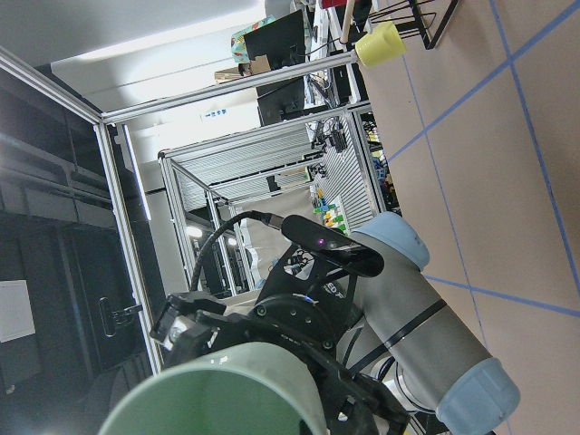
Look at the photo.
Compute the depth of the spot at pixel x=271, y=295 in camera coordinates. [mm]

344

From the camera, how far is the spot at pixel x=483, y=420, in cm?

38.6

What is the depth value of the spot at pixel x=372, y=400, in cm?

27.0

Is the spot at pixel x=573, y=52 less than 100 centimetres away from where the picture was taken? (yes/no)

yes

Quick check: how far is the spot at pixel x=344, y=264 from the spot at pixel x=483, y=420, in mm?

208

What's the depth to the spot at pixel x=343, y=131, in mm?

2247

